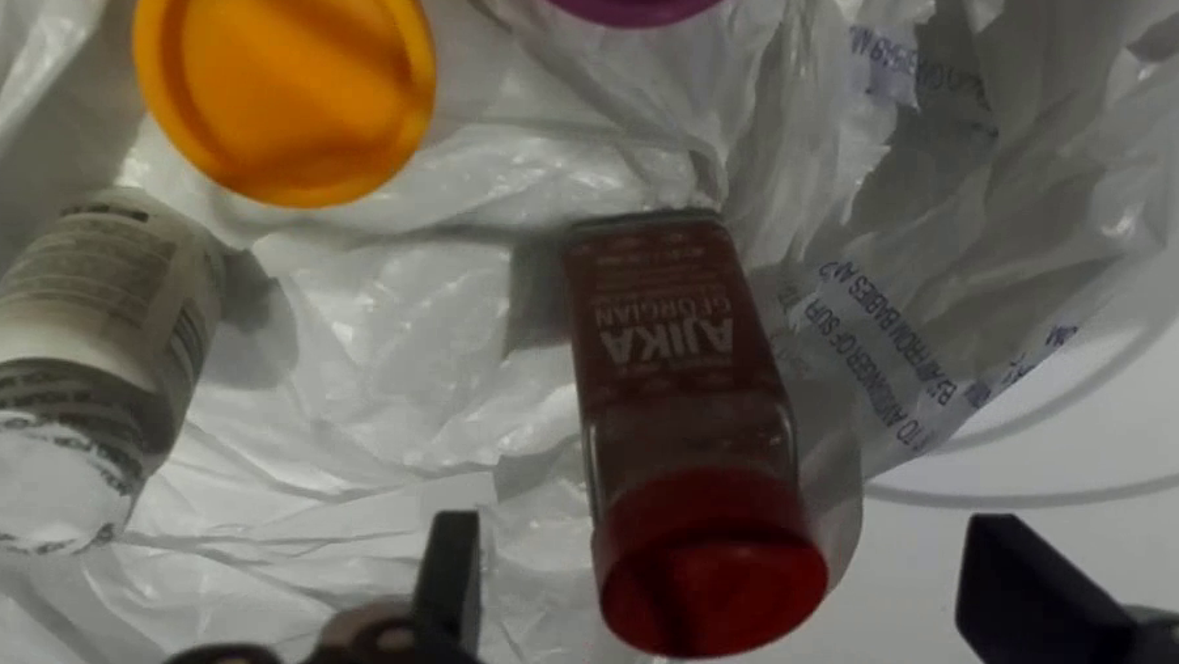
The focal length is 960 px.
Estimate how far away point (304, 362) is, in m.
0.265
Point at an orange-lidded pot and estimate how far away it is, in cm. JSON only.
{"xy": [285, 72], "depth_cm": 16.7}
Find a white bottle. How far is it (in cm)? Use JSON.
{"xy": [84, 335], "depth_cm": 19.0}
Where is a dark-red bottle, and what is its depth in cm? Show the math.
Pixel: (678, 347)
Opposite edges: (582, 448), (791, 420)
Apparent size = sqrt((791 - 582)^2 + (448 - 420)^2) = 211 px
Physical size ≈ 4.3 cm
Depth = focal length * physical size / apparent size = 960 * 4.3 / 211 = 19.6 cm
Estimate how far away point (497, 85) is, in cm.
22.1
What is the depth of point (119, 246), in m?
0.214
